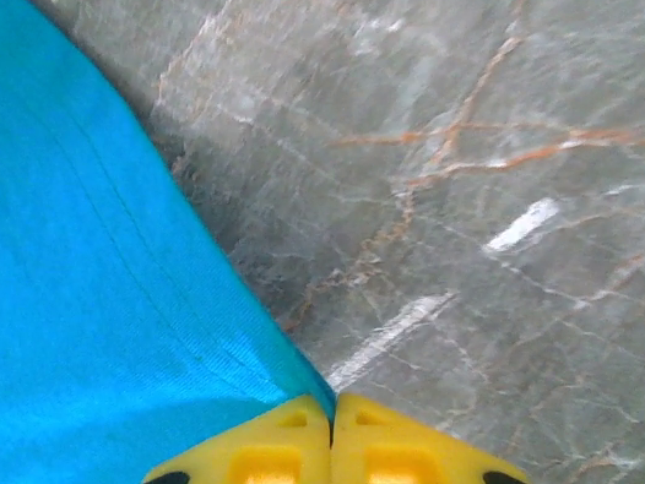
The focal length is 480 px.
The spot at (x=185, y=128) — depth? The photo places the spot at (x=185, y=128) at a depth of 119 mm.
The spot at (x=283, y=76) — depth? The photo places the spot at (x=283, y=76) at a depth of 114 mm.
The spot at (x=226, y=88) — depth? The photo places the spot at (x=226, y=88) at a depth of 116 mm.
The spot at (x=450, y=109) — depth? The photo places the spot at (x=450, y=109) at a depth of 113 mm.
The spot at (x=537, y=363) — depth? The photo places the spot at (x=537, y=363) at a depth of 131 mm.
The spot at (x=359, y=327) — depth? The photo places the spot at (x=359, y=327) at a depth of 132 mm.
depth of the spot at (x=367, y=390) The estimated depth of the spot at (x=367, y=390) from the camera is 137 mm.
Give an estimate of the distance between the spot at (x=185, y=128) and the spot at (x=359, y=327). Between the spot at (x=185, y=128) and the spot at (x=359, y=327), the distance is 69 mm.
